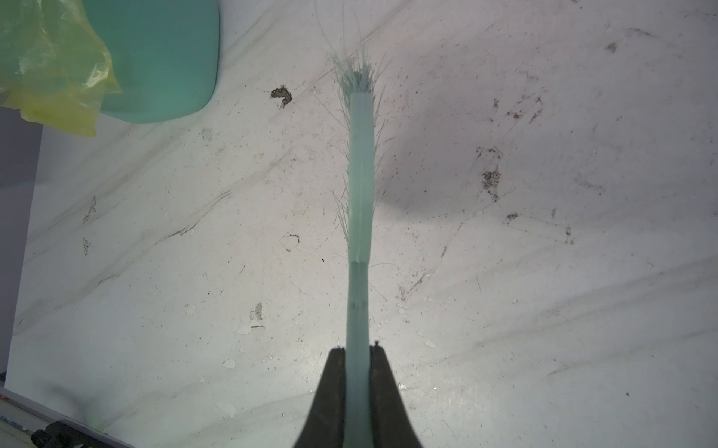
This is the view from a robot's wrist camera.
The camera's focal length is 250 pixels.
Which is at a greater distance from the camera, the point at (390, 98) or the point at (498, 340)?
the point at (390, 98)
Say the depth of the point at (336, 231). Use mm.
roughly 274 mm
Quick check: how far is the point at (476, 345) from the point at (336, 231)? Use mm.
roughly 166 mm
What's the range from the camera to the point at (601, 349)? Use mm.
roughly 197 mm
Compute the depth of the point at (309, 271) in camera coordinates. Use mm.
roughly 279 mm
